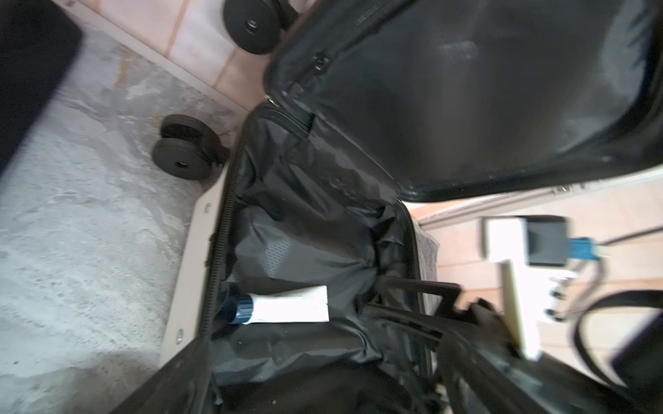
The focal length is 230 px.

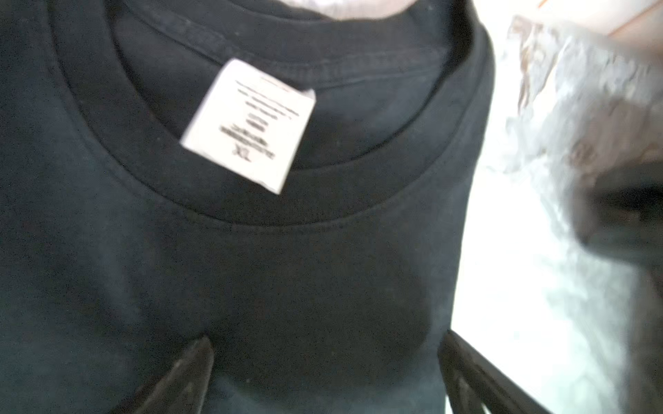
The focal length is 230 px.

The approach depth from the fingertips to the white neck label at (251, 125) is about 1 inch.
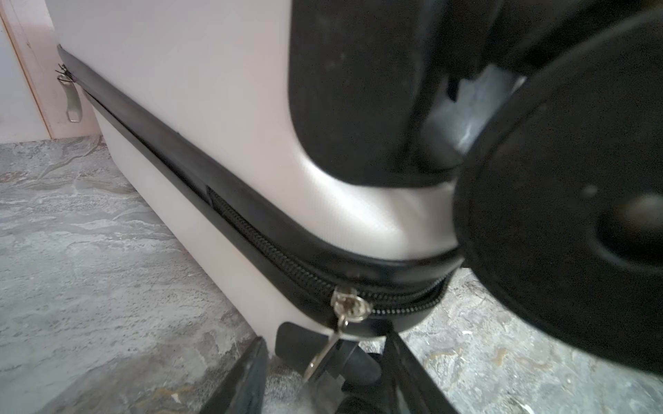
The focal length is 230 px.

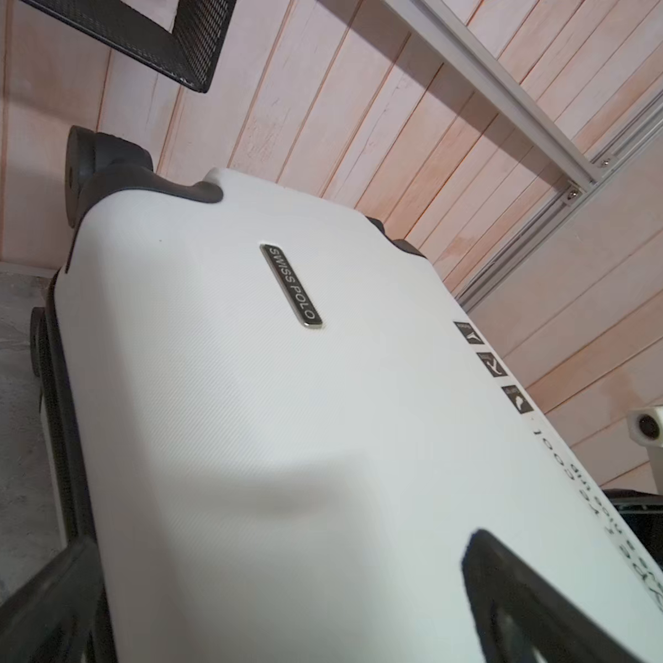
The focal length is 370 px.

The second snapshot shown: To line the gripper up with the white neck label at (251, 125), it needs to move 1 inch left.
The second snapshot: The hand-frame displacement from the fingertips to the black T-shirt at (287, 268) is 1 inch left, 1 inch up and 0 inches forward.
